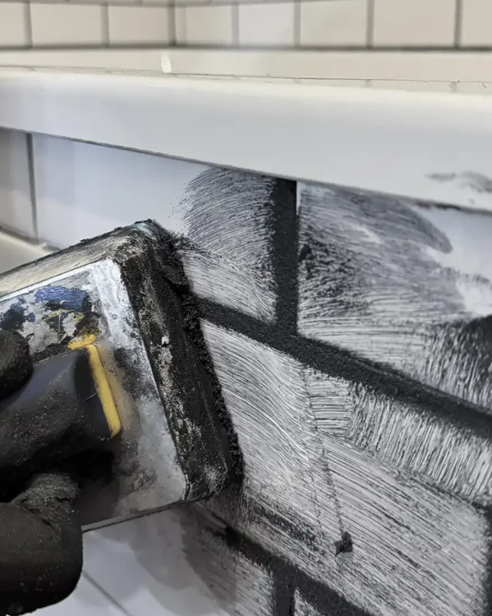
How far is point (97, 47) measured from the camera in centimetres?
115

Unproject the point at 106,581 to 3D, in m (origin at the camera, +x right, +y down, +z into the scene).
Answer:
(-0.10, 0.20, 0.58)

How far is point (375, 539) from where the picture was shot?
1.18 ft

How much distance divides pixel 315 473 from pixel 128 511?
0.37 ft

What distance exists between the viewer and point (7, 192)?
24.2 inches

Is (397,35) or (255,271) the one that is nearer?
(255,271)

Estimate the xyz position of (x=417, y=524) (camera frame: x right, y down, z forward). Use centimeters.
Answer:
(7, 9, 34)

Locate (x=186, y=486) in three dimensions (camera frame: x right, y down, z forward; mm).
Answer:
(-32, 94, 416)

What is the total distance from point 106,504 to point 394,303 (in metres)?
0.20

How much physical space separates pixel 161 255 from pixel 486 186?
0.23 m

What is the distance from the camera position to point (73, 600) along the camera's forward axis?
62 cm

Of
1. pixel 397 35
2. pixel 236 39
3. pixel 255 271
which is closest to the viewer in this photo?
pixel 255 271

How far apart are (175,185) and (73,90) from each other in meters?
0.09

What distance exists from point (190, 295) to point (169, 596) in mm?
207

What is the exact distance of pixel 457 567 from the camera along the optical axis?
12.7 inches

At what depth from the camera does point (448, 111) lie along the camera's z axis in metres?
0.27

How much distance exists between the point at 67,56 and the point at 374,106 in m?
0.91

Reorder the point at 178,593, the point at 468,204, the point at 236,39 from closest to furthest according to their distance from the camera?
the point at 468,204 < the point at 178,593 < the point at 236,39

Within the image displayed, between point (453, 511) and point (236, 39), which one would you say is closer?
point (453, 511)

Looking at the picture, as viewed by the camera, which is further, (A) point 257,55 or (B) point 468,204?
(A) point 257,55

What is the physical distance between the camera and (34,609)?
0.35 meters

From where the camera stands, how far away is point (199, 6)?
47.5 inches

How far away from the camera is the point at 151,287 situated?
434 mm
